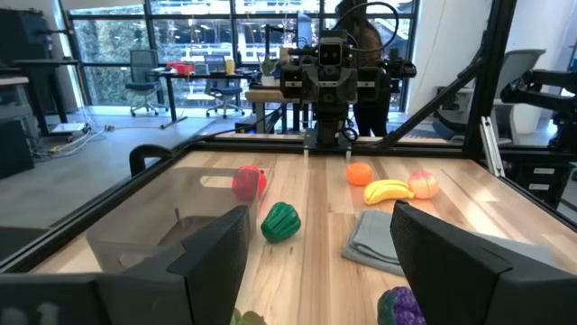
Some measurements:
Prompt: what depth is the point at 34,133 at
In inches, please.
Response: 121.3

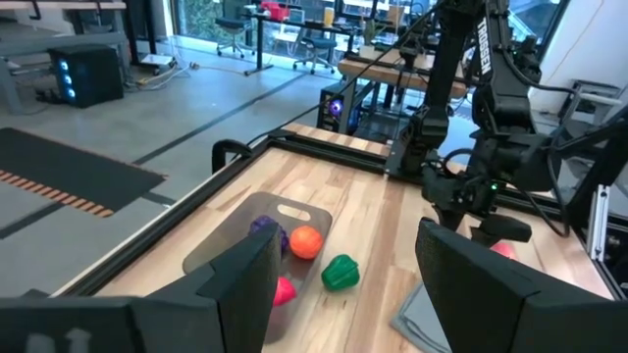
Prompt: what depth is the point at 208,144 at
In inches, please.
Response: 105.7

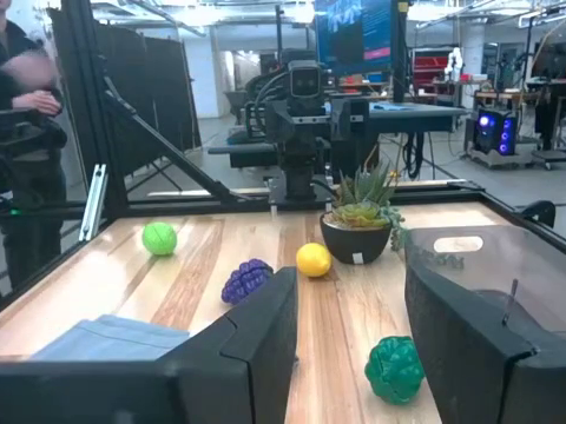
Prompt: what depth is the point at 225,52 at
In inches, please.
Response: 174.4

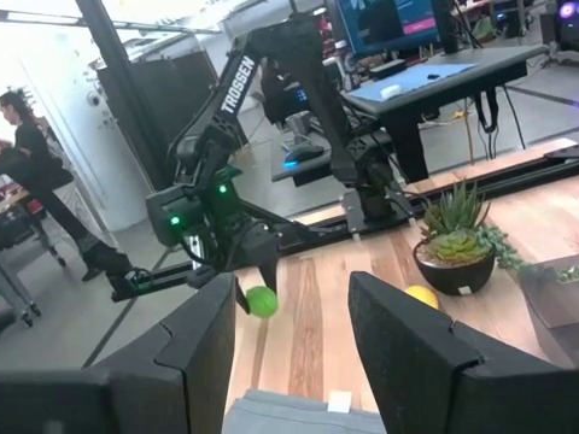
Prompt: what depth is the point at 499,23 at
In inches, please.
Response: 203.9

